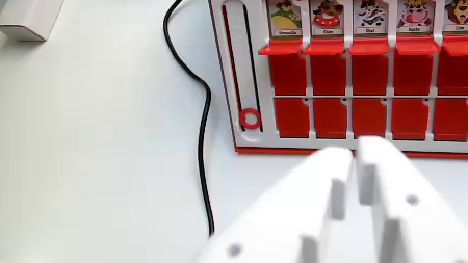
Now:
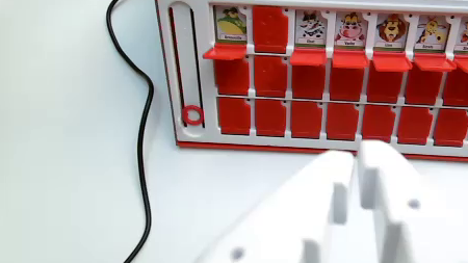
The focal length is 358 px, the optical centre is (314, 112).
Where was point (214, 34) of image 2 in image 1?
[268, 31]
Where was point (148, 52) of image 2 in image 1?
[204, 58]
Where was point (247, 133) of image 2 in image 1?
[306, 136]
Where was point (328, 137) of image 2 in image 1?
[394, 137]
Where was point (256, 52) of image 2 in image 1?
[312, 46]
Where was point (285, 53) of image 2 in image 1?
[343, 45]
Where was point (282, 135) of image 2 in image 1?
[343, 137]
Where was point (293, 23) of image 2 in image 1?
[351, 11]
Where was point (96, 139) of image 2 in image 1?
[157, 146]
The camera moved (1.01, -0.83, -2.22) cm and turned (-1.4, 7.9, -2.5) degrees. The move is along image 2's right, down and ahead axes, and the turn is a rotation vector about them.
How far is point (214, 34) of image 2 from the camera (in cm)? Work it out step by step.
In image 1: (268, 31)
Lens distortion: small
With the camera's turn undone = (268, 31) rotated by (1.4, -7.9, 2.5) degrees = (220, 16)
Disparity in y = 16 - 34 = -18 px
Pixels from centre = 16 - 112 = -96 px
Depth = (focal length * move down - pixels from centre * move ahead) / disparity = (358 * (-0.83) - (-96) * (-2.22)) / (-18) = (-297.14 - 213.12) / (-18) = -510.26 / (-18) = 28.3 cm
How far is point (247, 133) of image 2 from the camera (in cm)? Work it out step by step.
In image 1: (306, 136)
Lens distortion: small
With the camera's turn undone = (306, 136) rotated by (1.4, -7.9, 2.5) degrees = (255, 126)
Disparity in x = 255 - 247 = 8 px, too small to triangulate
Depth by eye ≈ 31.8 cm
